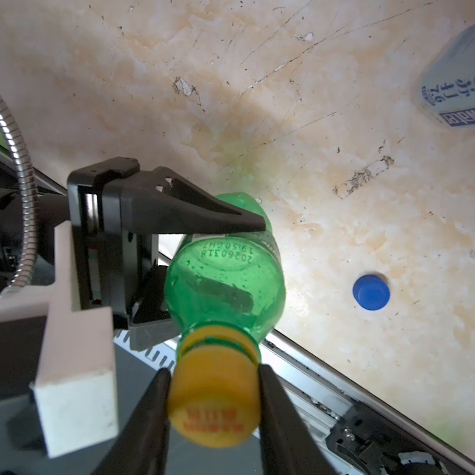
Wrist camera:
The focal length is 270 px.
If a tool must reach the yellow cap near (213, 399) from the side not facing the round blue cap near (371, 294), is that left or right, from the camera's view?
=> Left.
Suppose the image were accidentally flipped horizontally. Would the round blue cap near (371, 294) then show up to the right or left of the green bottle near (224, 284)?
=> Left.
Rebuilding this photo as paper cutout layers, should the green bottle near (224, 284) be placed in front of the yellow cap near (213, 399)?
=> No.
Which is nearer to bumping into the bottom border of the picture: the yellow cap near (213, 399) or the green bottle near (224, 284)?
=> The yellow cap.
